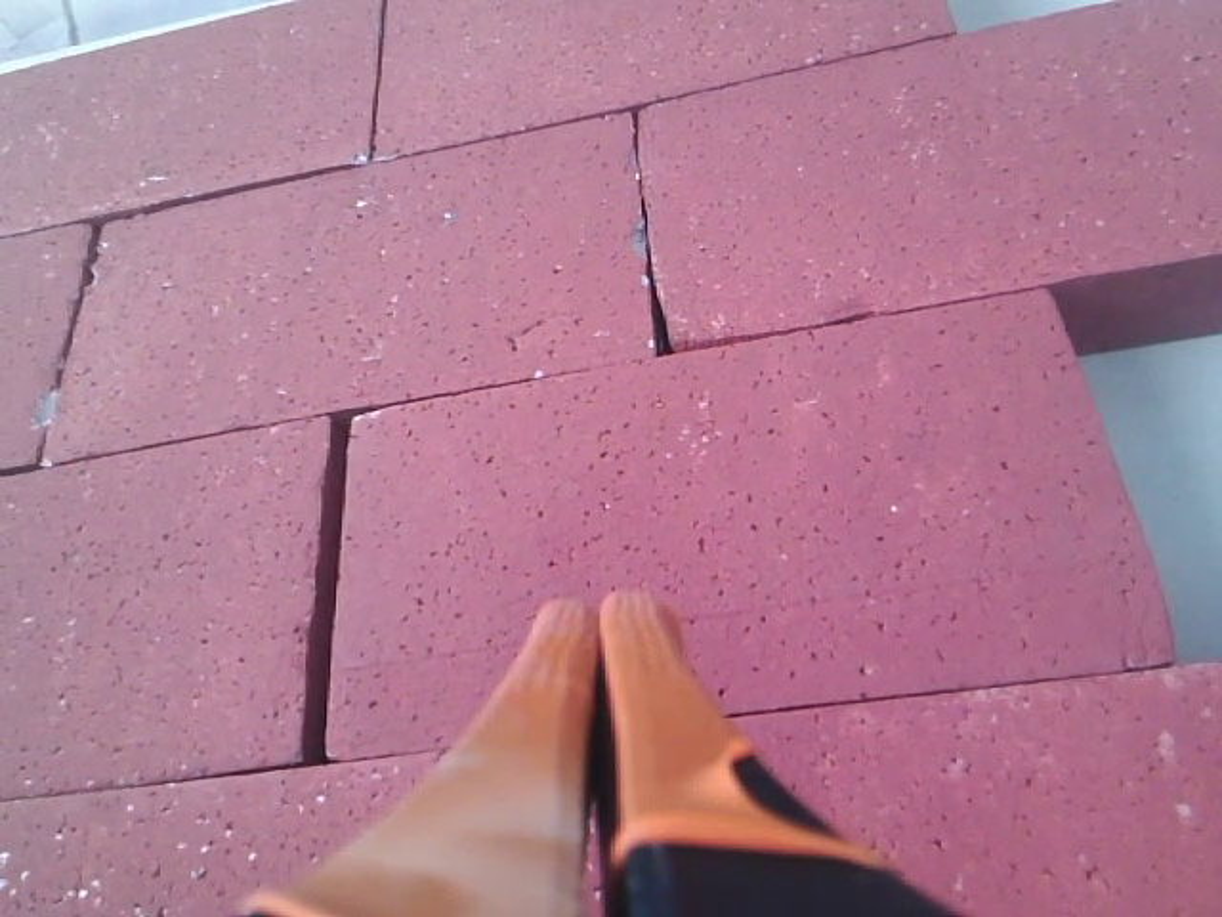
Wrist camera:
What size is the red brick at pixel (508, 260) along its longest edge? 0.239 m
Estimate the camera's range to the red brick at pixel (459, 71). 0.427 m
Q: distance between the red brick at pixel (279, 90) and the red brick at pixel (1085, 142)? 0.349 m
